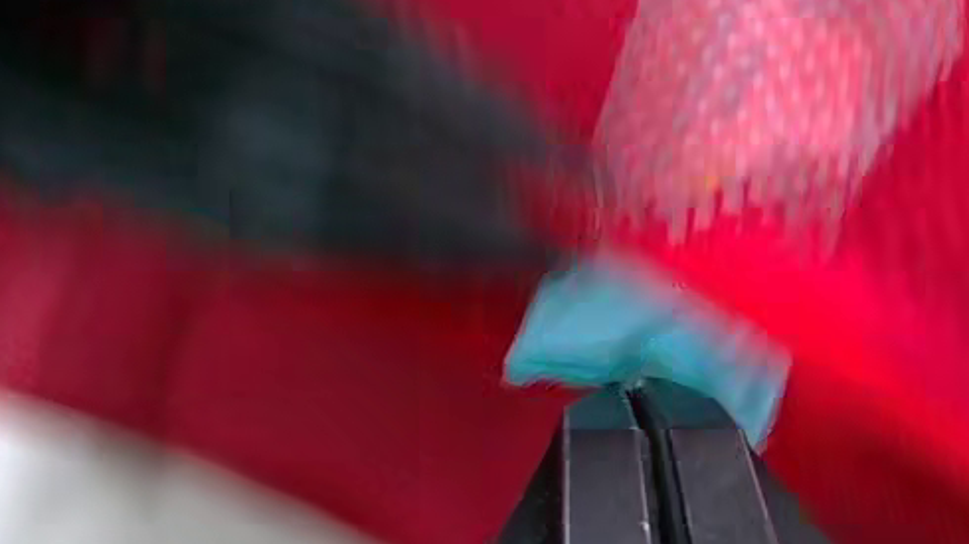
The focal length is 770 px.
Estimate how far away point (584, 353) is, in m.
0.092
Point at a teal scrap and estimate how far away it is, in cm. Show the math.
Pixel: (635, 343)
Endpoints: (526, 312), (786, 380)
Span in pixels = √((786 − 526)² + (380 − 312)²) = 269 px
Physical span ≈ 3.2 cm
Distance from the camera = focal length × physical span / span in pixels = 770 × 3.2 / 269 = 9.2 cm
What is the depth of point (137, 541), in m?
0.120
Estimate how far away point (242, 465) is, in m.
0.112
